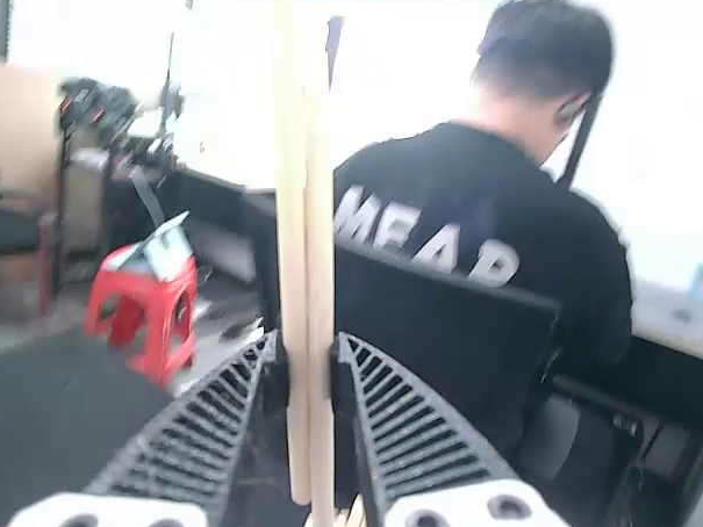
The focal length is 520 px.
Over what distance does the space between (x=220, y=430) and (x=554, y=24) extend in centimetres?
66.5

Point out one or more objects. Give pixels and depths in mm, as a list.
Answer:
- red stool (152, 303): 1576 mm

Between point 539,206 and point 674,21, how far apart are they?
1.274 metres

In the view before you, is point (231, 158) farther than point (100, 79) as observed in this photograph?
Yes

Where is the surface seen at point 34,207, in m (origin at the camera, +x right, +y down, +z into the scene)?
(-1.112, -0.198, 1.865)

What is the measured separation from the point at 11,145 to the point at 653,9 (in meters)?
2.129

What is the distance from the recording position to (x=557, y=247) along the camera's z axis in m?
0.642

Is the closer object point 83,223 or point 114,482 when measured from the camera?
point 114,482

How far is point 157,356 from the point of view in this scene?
161.9 cm

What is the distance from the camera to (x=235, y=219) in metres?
2.105

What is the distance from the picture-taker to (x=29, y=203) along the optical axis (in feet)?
6.103

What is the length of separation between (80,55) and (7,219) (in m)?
0.649

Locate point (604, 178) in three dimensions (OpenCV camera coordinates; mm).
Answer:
(816, -275, 1681)

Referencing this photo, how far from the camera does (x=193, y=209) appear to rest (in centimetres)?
216.3

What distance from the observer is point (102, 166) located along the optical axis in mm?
1925

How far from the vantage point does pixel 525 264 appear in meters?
0.645

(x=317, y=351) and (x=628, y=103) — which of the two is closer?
(x=317, y=351)

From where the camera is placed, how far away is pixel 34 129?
6.181ft
